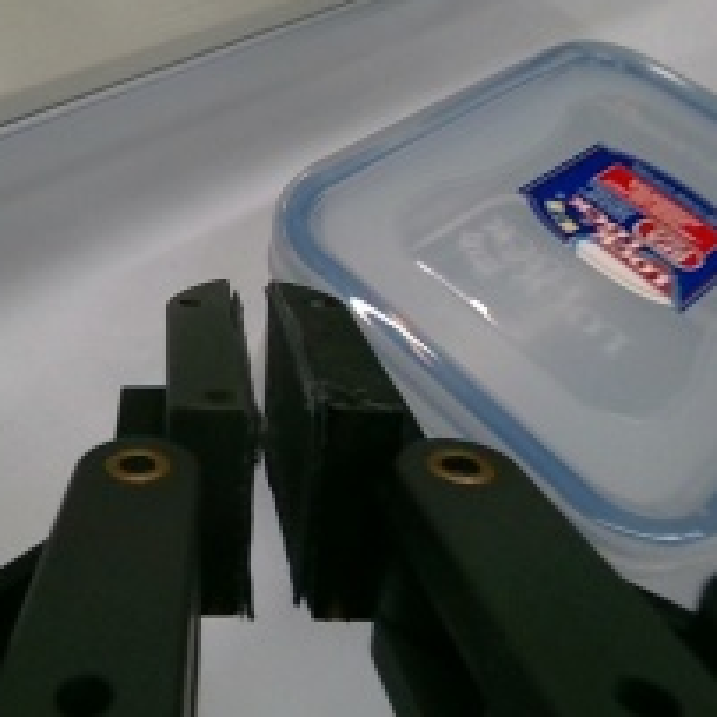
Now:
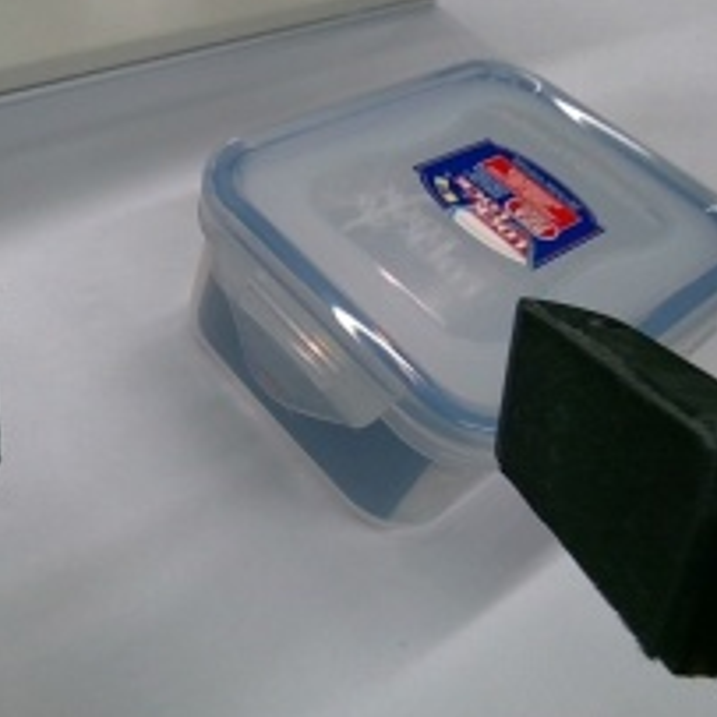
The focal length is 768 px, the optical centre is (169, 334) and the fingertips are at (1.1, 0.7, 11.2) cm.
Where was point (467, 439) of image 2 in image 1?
[618, 548]
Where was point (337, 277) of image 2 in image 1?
[446, 342]
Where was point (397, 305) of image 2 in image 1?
[523, 373]
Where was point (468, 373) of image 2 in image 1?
[618, 458]
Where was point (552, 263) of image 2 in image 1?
[702, 300]
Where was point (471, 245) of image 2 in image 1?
[602, 287]
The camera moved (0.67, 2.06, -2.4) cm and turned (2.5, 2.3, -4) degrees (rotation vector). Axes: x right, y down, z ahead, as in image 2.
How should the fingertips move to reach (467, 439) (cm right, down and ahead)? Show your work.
Match in image 1: (618, 548)
Lens distortion: small
With the camera's turn undone = (618, 548) rotated by (-2.5, -2.3, 4) degrees = (567, 609)
Shift in y = 609 − 439 = 170 px
Pixels from centre = 609 − 334 = 275 px
Depth = (focal length × move down − pixels from centre × move ahead) / shift = (768 × 2.06 − 275 × (-2.4)) / 170 = (1582.08 − (-660)) / 170 = 2242.08 / 170 = 13.2 cm
Right of the camera = (x − centre x) × depth / focal length = (467 − 169) × 13.2 / 768 = 5.1 cm
Down from the camera = (y − centre y) × depth / focal length = (439 − 334) × 13.2 / 768 = 1.8 cm
Offset = (right, down, depth) − fingertips = (5.1, 1.8, 13.2) − (1.1, 0.7, 11.2) = (4.0, 1.1, 2.0) cm
Would the fingertips close on that exact spot? no
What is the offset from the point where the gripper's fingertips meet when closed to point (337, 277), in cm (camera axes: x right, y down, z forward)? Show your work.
Match in image 1: (446, 342)
Lens distortion: small
With the camera's turn undone = (446, 342) rotated by (-2.5, -2.3, 4) degrees = (410, 393)
Shift in y = 393 − 277 = 116 px
Pixels from centre = 393 − 334 = 59 px
Depth = (focal length × move down − pixels from centre × move ahead) / shift = (768 × 2.06 − 59 × (-2.4)) / 116 = (1582.08 − (-141.6)) / 116 = 1723.68 / 116 = 14.9 cm
Right of the camera = (x − centre x) × depth / focal length = (337 − 169) × 14.9 / 768 = 3.3 cm
Down from the camera = (y − centre y) × depth / focal length = (277 − 334) × 14.9 / 768 = -1.1 cm
Offset = (right, down, depth) − fingertips = (3.3, -1.1, 14.9) − (1.1, 0.7, 11.2) = (2.2, -1.8, 3.7) cm
Would the fingertips close on that exact spot? no
